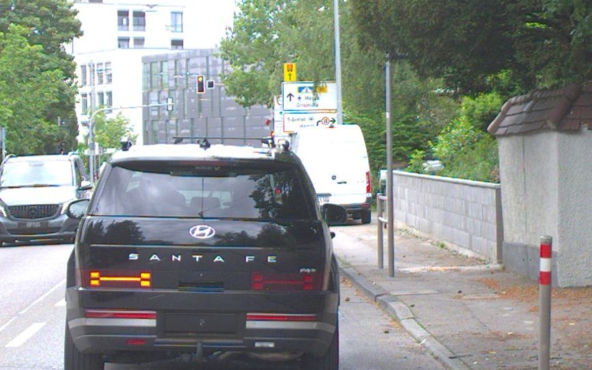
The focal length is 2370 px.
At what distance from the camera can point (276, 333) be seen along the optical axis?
15190 mm

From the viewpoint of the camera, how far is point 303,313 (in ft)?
49.9

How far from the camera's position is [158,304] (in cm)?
1519

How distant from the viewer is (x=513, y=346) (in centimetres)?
2012

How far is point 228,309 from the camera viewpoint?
49.8ft

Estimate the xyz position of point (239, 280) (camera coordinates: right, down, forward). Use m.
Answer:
(-0.36, 0.61, 15.19)

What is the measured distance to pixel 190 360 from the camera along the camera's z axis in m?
15.9

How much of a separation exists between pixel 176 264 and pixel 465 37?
38.1 feet

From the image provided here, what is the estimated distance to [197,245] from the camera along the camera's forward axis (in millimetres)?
15121

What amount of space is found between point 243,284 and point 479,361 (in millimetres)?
4316

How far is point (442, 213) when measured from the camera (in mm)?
46418

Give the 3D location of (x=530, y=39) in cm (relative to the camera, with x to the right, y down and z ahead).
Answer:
(282, -174, 2857)

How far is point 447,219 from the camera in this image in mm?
45059

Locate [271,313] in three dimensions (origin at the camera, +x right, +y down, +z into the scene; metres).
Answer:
(-0.16, 0.82, 15.18)
